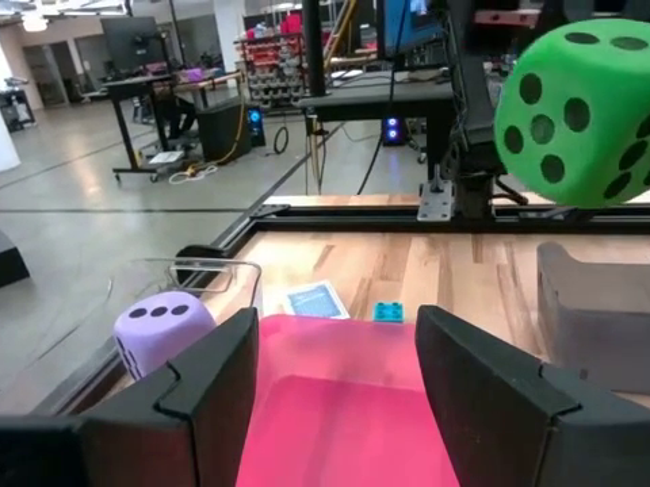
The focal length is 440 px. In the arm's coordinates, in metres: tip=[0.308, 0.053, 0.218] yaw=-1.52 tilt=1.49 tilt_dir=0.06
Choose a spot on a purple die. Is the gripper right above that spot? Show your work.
Purple die: pixel (168, 319)
Going straight down, the gripper lands: below the image
Gap right in the image ≈ -0.156 m
Gap up in the image ≈ 0.249 m
Image right, in the arm's axes = (cos(yaw), sin(yaw)) = (cos(-1.52), sin(-1.52)) = (0.051, -0.999)
Image up, in the arm's axes = (-sin(yaw), cos(yaw)) = (0.999, 0.051)
Move = gap right × image right + gap up × image up = -0.156 × (0.051, -0.999) + 0.249 × (0.999, 0.051) = (0.241, 0.169) m
New position = tip + move = (0.308, 0.053) + (0.241, 0.169) = (0.549, 0.222) m
Distance to move = √(0.241² + 0.169²) = 0.294 m
Lined up (within 0.02 m)? 0.294 ≥ 0.02, so no
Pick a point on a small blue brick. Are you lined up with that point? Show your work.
Small blue brick: pixel (387, 310)
Going straight down, the gripper lands: below the image
Gap right in the image ≈ 0.056 m
Gap up in the image ≈ 0.320 m
Image right, in the arm's axes = (cos(yaw), sin(yaw)) = (cos(-1.52), sin(-1.52)) = (0.051, -0.999)
Image up, in the arm's axes = (-sin(yaw), cos(yaw)) = (0.999, 0.051)
Move = gap right × image right + gap up × image up = 0.056 × (0.051, -0.999) + 0.320 × (0.999, 0.051) = (0.323, -0.040) m
New position = tip + move = (0.308, 0.053) + (0.323, -0.040) = (0.631, 0.013) m
Distance to move = √(0.323² + (-0.040)²) = 0.325 m
Lined up (within 0.02 m)? 0.325 ≥ 0.02, so no
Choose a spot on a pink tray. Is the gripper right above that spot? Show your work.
Pink tray: pixel (343, 430)
Going straight down, the gripper lands: below the image
Gap right in the image ≈ -0.007 m
Gap up in the image ≈ 0.180 m
Image right, in the arm's axes = (cos(yaw), sin(yaw)) = (cos(-1.52), sin(-1.52)) = (0.051, -0.999)
Image up, in the arm's axes = (-sin(yaw), cos(yaw)) = (0.999, 0.051)
Move = gap right × image right + gap up × image up = -0.007 × (0.051, -0.999) + 0.180 × (0.999, 0.051) = (0.179, 0.016) m
New position = tip + move = (0.308, 0.053) + (0.179, 0.016) = (0.487, 0.069) m
Distance to move = √(0.179² + 0.016²) = 0.180 m
Lined up (within 0.02 m)? 0.180 ≥ 0.02, so no
